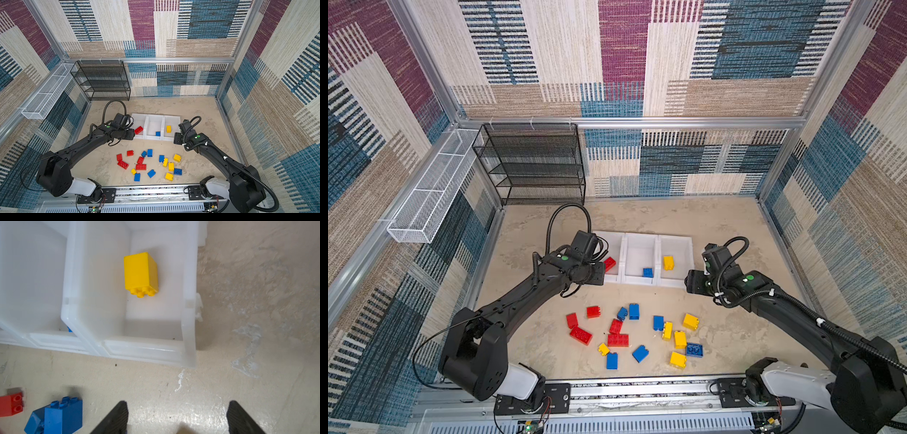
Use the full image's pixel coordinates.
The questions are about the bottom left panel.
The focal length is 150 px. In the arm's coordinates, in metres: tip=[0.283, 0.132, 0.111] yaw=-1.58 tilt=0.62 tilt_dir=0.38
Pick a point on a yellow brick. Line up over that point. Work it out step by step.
Yellow brick: pixel (140, 272)
Spot straight below the gripper: (196, 377)
Offset right in the picture ≈ -0.058 m
Offset up in the picture ≈ 0.119 m
Picture right, in the arm's axes = (cos(yaw), sin(yaw)) = (cos(-1.58), sin(-1.58)) = (-0.009, -1.000)
Picture up, in the arm's axes = (-sin(yaw), cos(yaw)) = (1.000, -0.009)
Move = offset right × picture right + offset up × picture up = -0.058 × (-0.009, -1.000) + 0.119 × (1.000, -0.009) = (0.120, 0.057) m
Goal = tip + move = (0.283, 0.132) + (0.120, 0.057) = (0.403, 0.189) m
Distance to move = √(0.120² + 0.057²) = 0.133 m
Lined up before moving (within 0.02 m)? 0.133 ≥ 0.02, so no
